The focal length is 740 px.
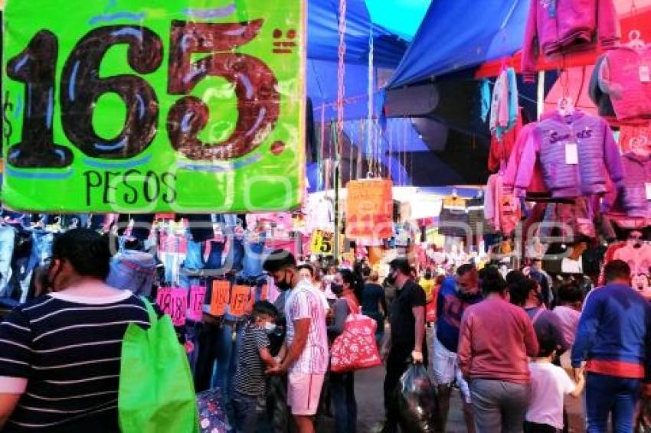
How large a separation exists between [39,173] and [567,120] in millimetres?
4053

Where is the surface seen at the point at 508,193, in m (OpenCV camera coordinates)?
(1.76, -0.22, 7.14)

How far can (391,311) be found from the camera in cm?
766

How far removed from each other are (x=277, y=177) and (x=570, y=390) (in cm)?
323

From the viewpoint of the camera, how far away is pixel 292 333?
5898 millimetres

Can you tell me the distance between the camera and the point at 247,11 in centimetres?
406

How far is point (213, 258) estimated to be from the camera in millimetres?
7809

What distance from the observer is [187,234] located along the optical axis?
812cm

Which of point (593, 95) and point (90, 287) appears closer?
point (90, 287)

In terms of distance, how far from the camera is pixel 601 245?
7.75m

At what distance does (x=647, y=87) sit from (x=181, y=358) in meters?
4.67

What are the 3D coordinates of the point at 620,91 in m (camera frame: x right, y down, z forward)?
(2.33, -0.99, 5.87)

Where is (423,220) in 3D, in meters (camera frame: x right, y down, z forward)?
(3.50, 0.15, 26.39)

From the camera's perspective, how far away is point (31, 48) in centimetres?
406

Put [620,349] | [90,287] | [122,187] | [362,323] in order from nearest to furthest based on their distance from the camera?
[90,287], [122,187], [620,349], [362,323]

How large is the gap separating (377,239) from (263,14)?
7.52 m

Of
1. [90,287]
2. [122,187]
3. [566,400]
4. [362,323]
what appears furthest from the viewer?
[566,400]

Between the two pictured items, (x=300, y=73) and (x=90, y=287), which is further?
(x=300, y=73)

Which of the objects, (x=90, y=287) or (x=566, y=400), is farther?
(x=566, y=400)

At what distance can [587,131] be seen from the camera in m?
5.91

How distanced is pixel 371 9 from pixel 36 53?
6.35 meters

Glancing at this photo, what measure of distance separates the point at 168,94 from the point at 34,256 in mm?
3789

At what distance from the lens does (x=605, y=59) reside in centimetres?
588
